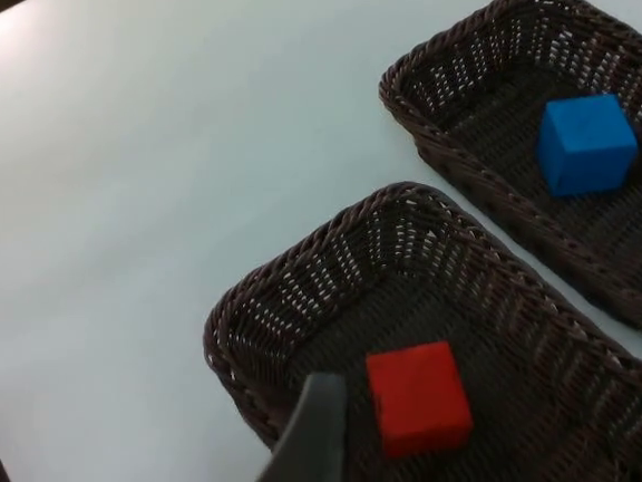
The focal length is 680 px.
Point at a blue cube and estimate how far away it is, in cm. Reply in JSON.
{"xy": [586, 144], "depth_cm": 46.8}
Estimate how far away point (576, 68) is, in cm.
56.4
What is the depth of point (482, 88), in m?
0.57
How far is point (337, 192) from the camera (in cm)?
55.2
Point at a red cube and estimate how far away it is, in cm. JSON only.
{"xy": [417, 398], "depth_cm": 38.5}
